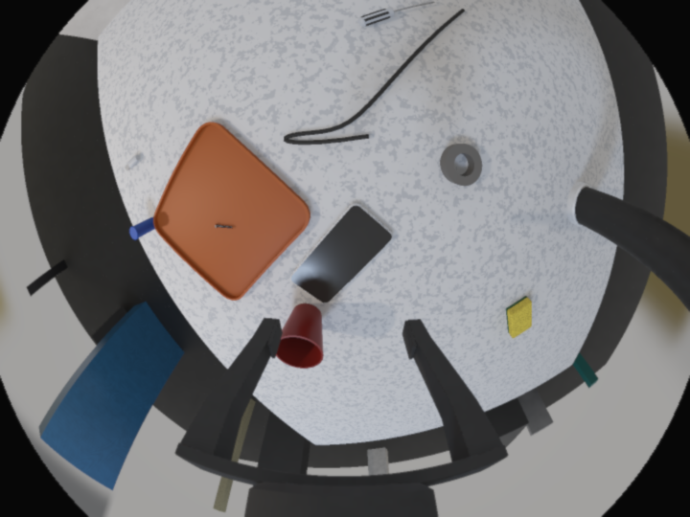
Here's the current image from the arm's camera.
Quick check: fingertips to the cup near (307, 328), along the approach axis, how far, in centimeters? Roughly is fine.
Roughly 13 cm.
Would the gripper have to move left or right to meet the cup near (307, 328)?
Left.
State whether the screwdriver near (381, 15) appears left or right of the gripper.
Going by the photo, right.
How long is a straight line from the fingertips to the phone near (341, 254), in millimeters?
Approximately 198 mm.
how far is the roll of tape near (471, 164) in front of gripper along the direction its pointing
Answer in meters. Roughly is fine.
Approx. 0.19 m.
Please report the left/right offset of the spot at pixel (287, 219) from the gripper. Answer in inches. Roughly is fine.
That's 3 in to the left.
